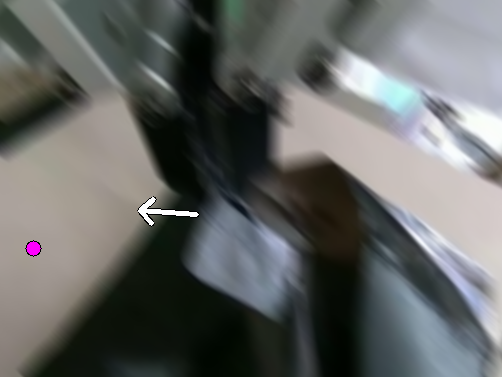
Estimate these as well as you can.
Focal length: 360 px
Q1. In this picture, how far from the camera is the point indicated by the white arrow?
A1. About 47.3cm

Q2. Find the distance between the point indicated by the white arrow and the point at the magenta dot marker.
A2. About 12.2cm

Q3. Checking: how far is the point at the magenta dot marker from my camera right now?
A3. About 41.8cm

